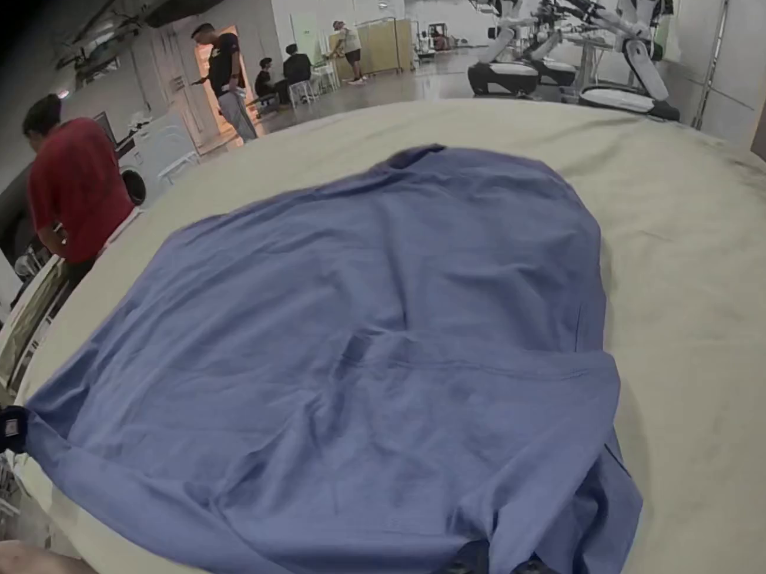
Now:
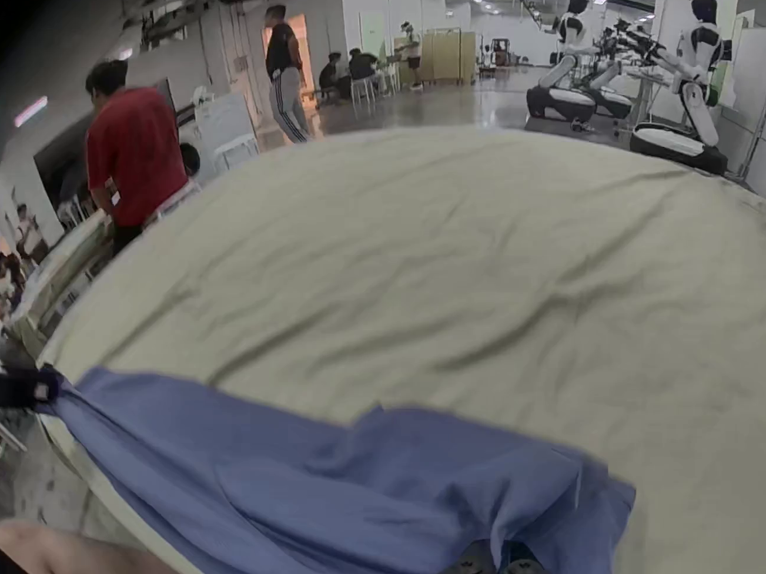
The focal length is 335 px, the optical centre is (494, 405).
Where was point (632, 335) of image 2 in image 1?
[609, 268]
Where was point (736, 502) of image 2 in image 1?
[752, 432]
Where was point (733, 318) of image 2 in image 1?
[712, 245]
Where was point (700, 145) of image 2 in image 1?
[650, 100]
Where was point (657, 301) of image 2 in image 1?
[630, 233]
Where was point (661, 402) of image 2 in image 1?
[652, 333]
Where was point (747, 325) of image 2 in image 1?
[728, 250]
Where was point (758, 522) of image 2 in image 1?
out of view
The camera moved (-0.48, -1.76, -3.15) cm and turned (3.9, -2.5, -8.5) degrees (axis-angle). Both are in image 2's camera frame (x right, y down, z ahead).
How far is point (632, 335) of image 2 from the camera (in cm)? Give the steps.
Same point in image 1: (609, 268)
Lens distortion: too large to triangulate
Depth by eye ≈ 30.3 cm
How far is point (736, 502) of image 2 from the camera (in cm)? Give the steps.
Same point in image 1: (752, 432)
Lens distortion: too large to triangulate
Depth by eye ≈ 21.7 cm
